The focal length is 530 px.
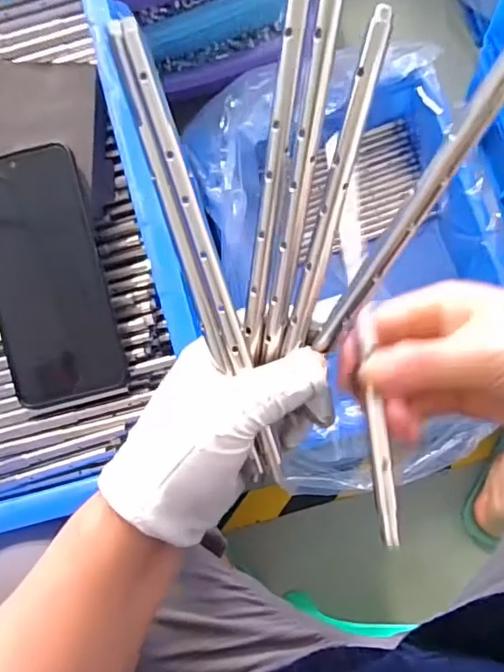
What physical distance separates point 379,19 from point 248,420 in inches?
6.30

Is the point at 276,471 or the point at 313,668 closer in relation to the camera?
the point at 276,471

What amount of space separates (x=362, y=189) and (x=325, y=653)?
0.582m

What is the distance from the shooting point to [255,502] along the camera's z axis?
70.3 cm

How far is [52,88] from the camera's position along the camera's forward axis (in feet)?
1.234

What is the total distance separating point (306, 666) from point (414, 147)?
64.9 centimetres

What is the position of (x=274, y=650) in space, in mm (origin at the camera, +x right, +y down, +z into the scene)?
(16, 231, 372)

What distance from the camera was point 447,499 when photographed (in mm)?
676

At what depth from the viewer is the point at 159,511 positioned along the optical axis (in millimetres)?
221

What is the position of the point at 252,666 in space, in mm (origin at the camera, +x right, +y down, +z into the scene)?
(0, 230, 351)

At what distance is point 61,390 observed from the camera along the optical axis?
14.13 inches

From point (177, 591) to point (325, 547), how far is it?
0.395 m

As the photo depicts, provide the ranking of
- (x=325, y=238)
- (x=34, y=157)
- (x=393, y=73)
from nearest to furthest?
(x=325, y=238)
(x=34, y=157)
(x=393, y=73)

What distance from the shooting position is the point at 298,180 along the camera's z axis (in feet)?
0.702

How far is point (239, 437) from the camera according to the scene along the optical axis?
0.717 ft

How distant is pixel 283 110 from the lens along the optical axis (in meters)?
0.218

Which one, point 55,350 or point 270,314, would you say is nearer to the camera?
point 270,314

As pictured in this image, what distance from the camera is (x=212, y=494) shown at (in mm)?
234

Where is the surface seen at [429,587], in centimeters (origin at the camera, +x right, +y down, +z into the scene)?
(23.0, 32.9, 66.6)

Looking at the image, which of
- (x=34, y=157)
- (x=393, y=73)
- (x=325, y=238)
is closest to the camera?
(x=325, y=238)

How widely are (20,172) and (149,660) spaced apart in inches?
12.55

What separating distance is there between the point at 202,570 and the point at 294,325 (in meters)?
0.226

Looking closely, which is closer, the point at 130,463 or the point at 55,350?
the point at 130,463
